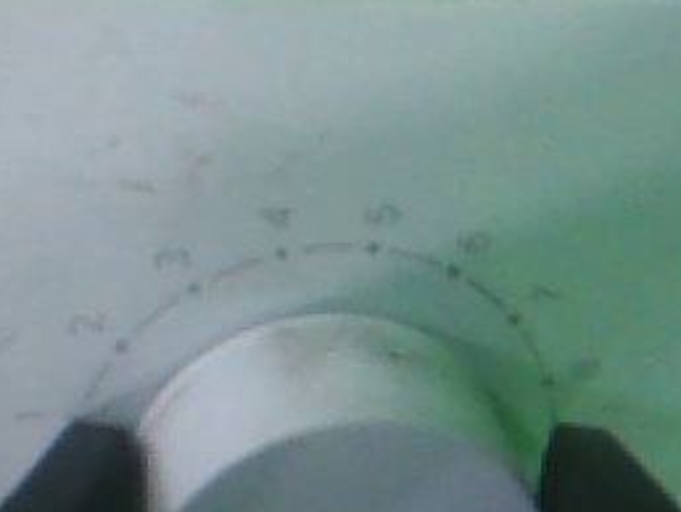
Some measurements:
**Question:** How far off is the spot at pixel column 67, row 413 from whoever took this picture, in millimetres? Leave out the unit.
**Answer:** 119

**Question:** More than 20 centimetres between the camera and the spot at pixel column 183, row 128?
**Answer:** no

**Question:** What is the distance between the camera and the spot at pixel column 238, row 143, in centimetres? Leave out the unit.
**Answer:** 11.0

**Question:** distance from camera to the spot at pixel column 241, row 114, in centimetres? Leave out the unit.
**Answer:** 10.9

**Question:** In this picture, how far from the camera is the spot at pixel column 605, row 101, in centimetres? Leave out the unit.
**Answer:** 11.4

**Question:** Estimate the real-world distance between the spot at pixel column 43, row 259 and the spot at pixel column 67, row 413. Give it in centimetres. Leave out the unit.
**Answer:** 1.5

